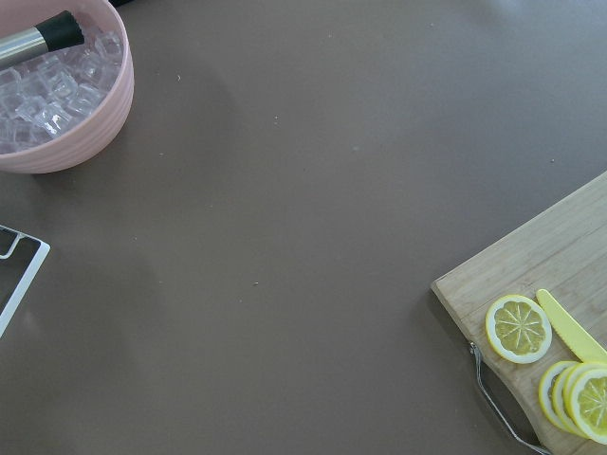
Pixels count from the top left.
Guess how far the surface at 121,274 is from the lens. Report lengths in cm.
42.3 centimeters
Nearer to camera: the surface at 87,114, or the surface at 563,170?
The surface at 87,114
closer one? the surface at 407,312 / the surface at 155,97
The surface at 407,312
